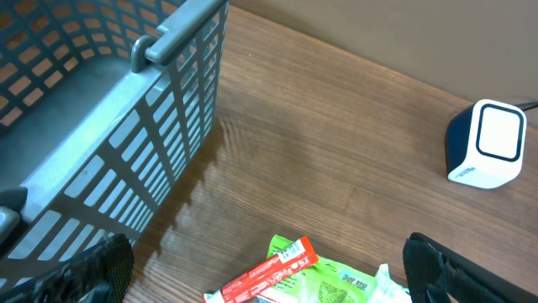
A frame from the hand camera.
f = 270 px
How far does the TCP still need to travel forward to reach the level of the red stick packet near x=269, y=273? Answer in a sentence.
The forward offset of the red stick packet near x=269, y=273 from the gripper's fingertips along the gripper's pointing direction is 163 mm.
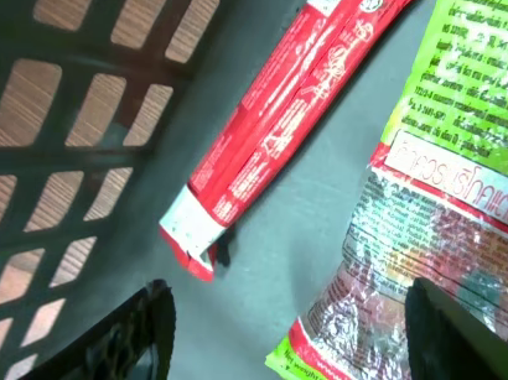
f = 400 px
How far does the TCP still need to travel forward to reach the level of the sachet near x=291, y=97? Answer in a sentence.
The forward offset of the sachet near x=291, y=97 from the gripper's fingertips along the gripper's pointing direction is 69 mm.
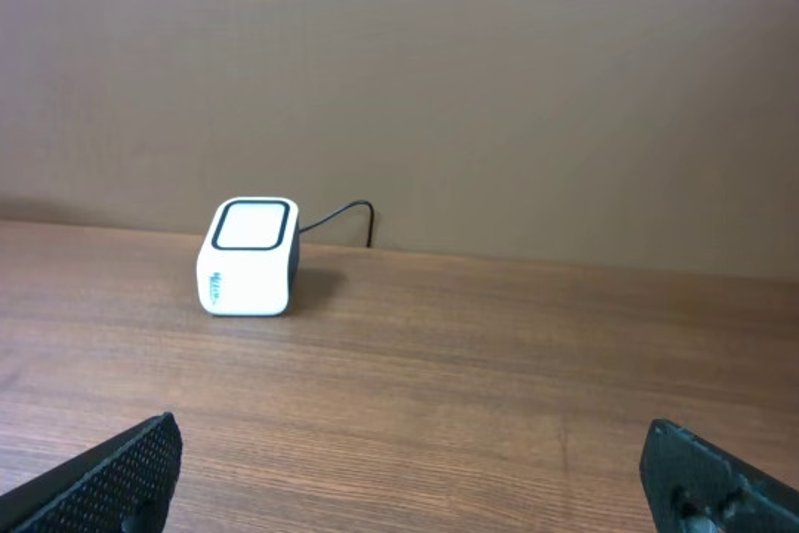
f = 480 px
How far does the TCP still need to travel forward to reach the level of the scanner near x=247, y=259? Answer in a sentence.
The forward offset of the scanner near x=247, y=259 from the gripper's fingertips along the gripper's pointing direction is 357 mm.
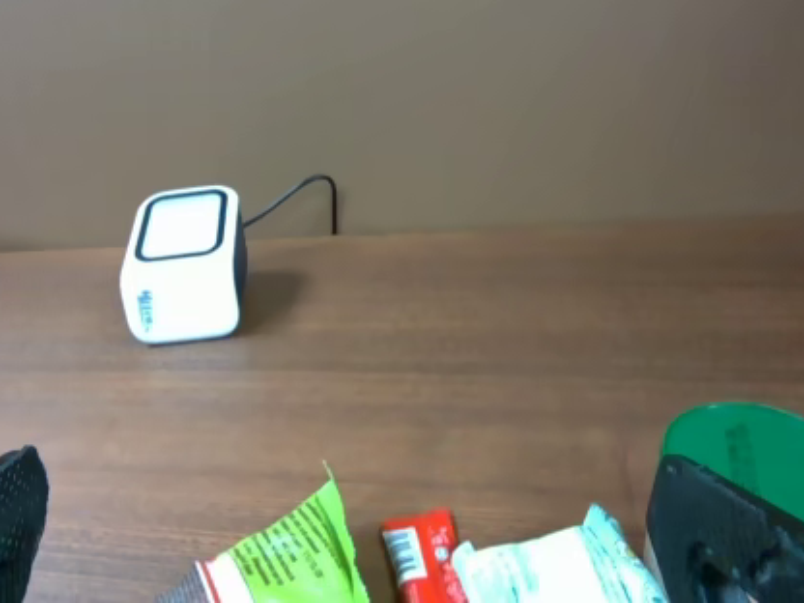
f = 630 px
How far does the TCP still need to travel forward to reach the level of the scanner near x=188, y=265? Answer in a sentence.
The forward offset of the scanner near x=188, y=265 from the gripper's fingertips along the gripper's pointing direction is 362 mm.
